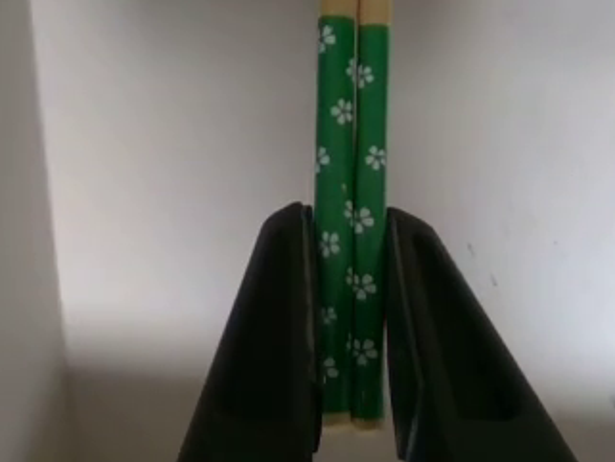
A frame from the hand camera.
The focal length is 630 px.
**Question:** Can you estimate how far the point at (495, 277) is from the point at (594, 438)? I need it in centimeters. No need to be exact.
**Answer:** about 8 cm

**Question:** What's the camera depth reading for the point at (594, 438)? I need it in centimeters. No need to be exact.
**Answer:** about 24 cm

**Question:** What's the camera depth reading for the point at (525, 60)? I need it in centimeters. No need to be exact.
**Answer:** about 20 cm

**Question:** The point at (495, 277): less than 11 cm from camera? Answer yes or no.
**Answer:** no

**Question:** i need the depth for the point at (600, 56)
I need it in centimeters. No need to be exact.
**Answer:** about 19 cm

